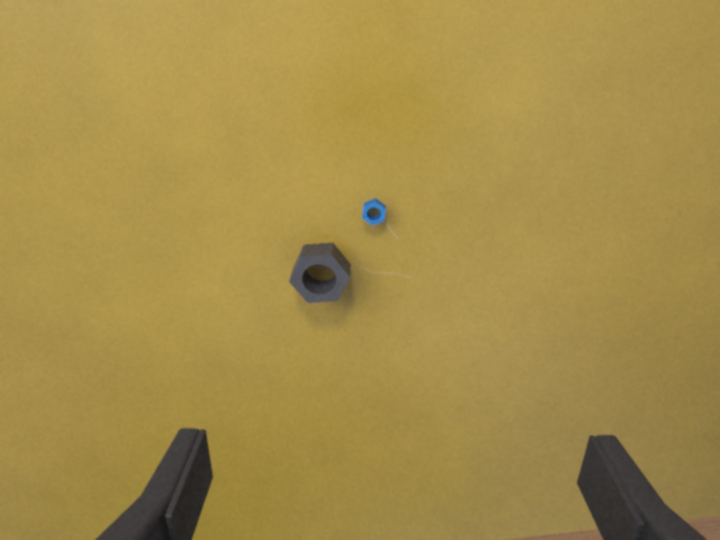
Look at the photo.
How far ahead along the tool axis is the nut at (x=370, y=217) from the TCP? I need it in centimeters. Digits only.
18

Are my fingertips within 19 centimeters of the point at (x=230, y=449)? Answer yes or no.
No

Say whether the nut at (x=316, y=286) is less than 30 centimeters from the pincer tips. Answer yes or no.
Yes

how much do we translate the arm in the plane at right angles to the fingers to target the point at (x=581, y=219)
I need it in centimeters. Digits only. Count left and up as positive.
(-12, 0)

Need the left-right offset of the point at (x=118, y=282) wrt the fingertips. I need it in centimeters. Digits only. Count left as positive.
17

